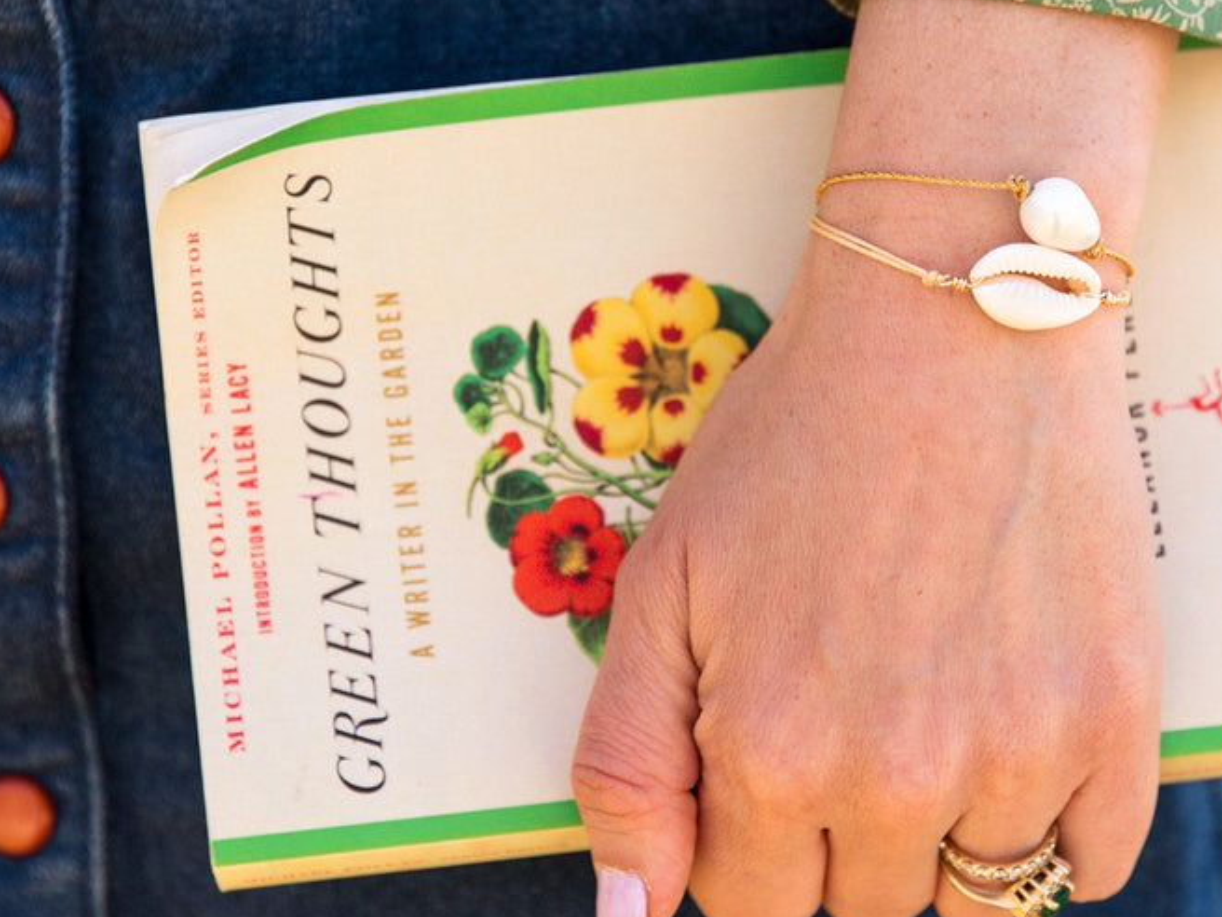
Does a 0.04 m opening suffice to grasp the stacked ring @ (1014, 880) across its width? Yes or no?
yes
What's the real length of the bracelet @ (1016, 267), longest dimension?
~0.05 m
